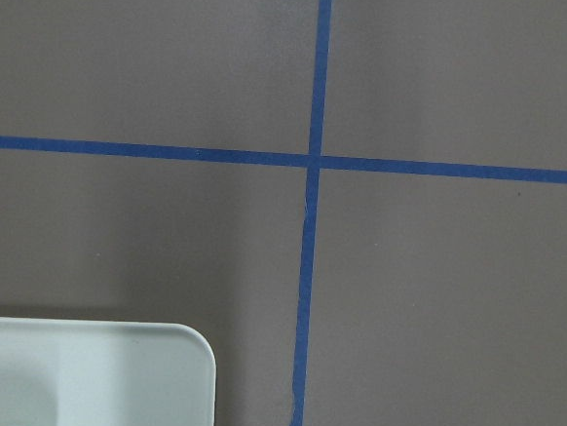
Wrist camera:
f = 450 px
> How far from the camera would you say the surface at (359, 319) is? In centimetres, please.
Roughly 35.7 centimetres from the viewpoint.
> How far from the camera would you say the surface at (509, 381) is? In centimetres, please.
Roughly 35.6 centimetres from the viewpoint.
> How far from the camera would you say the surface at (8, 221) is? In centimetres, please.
Roughly 35.9 centimetres from the viewpoint.
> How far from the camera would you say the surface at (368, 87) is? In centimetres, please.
Roughly 36.0 centimetres from the viewpoint.
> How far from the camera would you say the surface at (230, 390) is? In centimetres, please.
Roughly 35.5 centimetres from the viewpoint.
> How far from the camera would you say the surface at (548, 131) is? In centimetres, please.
Roughly 35.9 centimetres from the viewpoint.
